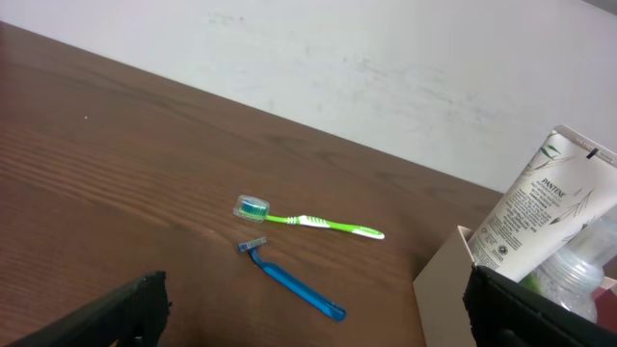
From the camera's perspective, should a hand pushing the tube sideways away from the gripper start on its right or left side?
left

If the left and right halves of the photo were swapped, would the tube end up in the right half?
no

